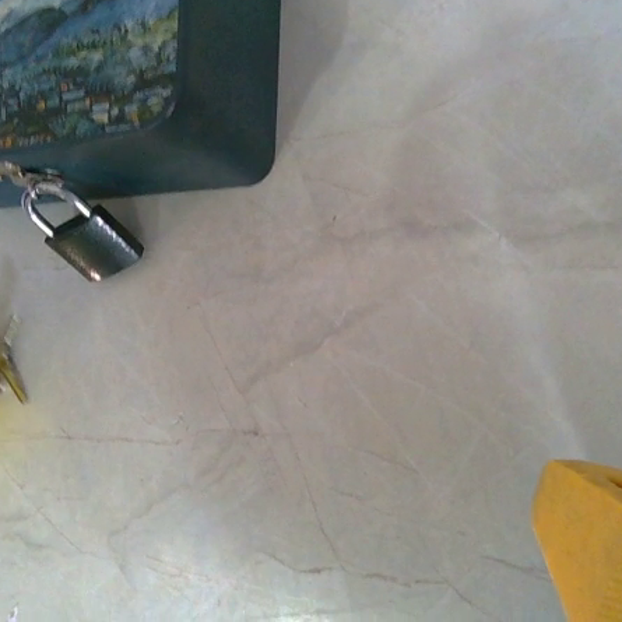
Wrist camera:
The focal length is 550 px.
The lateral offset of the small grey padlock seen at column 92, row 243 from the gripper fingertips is 0.068 meters left.
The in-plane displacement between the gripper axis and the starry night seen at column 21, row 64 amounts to 0.078 meters left and 0.059 meters up.
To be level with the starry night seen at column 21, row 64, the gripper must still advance 0.127 meters.
